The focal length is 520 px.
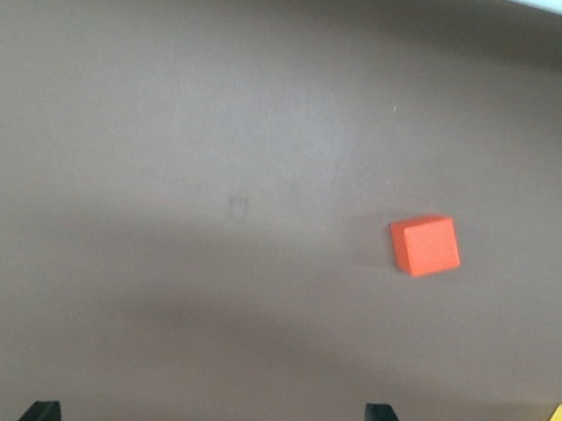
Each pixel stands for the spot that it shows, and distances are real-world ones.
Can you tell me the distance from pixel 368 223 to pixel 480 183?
0.126 m

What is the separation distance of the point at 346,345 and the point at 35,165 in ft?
1.251

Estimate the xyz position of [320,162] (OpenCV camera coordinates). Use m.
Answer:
(0.041, -0.050, 0.545)

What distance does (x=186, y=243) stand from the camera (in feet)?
1.767

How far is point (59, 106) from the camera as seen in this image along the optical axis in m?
0.515

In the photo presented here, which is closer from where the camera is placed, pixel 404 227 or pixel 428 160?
pixel 404 227

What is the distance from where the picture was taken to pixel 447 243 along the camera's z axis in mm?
515

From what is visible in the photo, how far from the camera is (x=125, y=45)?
1.696 feet

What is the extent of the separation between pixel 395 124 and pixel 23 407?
0.502m

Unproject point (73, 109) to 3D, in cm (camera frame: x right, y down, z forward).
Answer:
(-21.3, -10.4, 51.7)

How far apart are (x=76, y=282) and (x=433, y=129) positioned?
1.346 feet

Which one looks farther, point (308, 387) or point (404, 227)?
point (308, 387)

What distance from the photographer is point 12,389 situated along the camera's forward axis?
534mm

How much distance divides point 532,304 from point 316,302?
238 millimetres

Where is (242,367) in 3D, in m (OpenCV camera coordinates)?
(-0.042, 0.170, 0.554)

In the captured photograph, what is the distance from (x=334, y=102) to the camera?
0.541m

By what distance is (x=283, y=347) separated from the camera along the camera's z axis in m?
0.557

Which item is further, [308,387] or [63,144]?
[308,387]

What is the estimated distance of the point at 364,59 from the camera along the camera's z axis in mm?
541

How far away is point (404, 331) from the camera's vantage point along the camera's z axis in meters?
0.568

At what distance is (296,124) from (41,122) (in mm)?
263
